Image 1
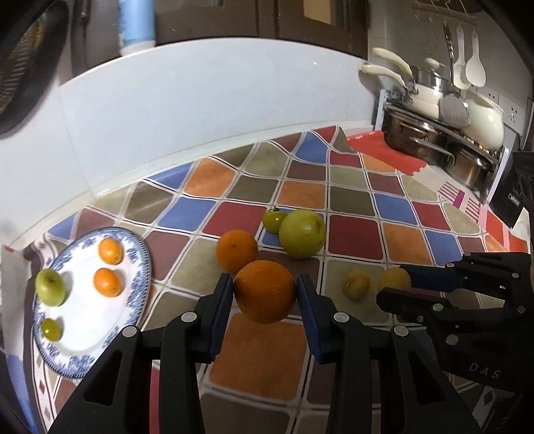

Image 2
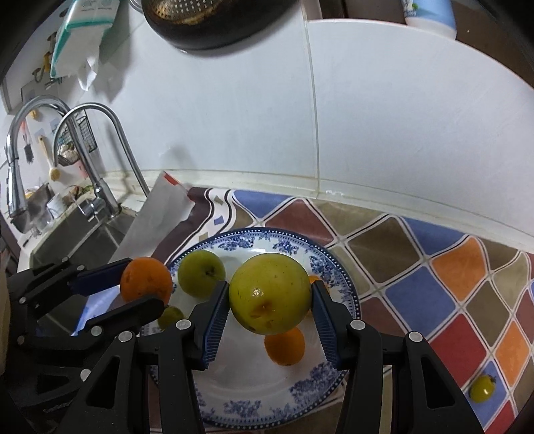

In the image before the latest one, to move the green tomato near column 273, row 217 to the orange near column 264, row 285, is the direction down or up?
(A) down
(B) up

(A)

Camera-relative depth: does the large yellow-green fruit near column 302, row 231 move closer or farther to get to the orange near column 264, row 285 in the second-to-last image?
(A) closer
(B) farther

(A)

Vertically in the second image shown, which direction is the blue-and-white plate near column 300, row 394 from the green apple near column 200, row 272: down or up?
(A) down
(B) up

(A)

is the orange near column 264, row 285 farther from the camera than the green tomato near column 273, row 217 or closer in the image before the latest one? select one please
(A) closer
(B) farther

(A)

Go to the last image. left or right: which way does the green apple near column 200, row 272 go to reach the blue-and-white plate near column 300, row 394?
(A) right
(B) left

(A)

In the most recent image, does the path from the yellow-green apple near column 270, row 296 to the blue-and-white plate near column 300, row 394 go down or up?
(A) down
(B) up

(A)

